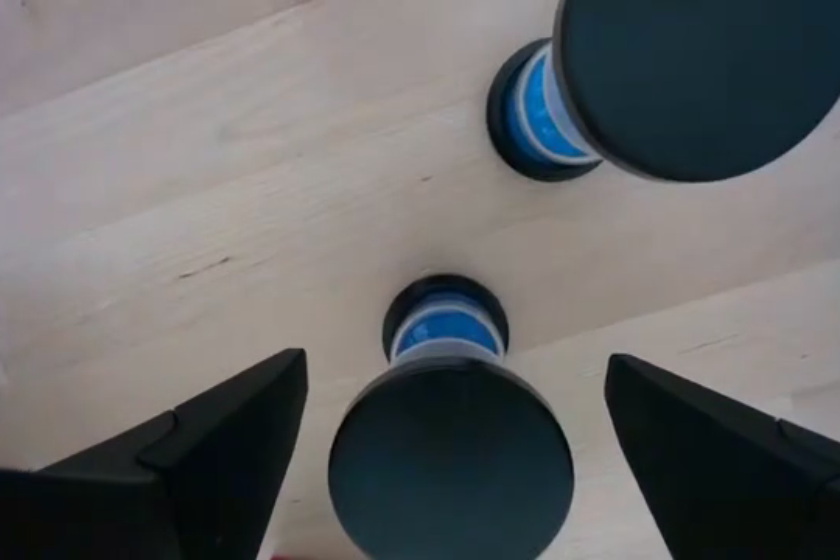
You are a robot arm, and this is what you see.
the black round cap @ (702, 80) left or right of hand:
Right
